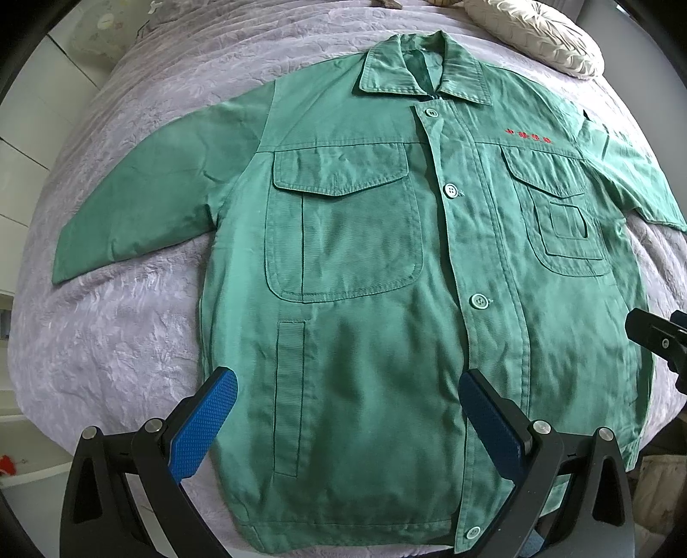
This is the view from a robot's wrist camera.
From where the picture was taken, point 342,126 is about 24.8 cm away.
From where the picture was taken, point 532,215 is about 21.7 cm away.
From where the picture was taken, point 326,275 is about 22.1 cm away.
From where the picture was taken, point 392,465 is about 17.1 cm away.
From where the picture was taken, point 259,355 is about 21.1 cm away.
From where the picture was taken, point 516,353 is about 17.3 cm away.
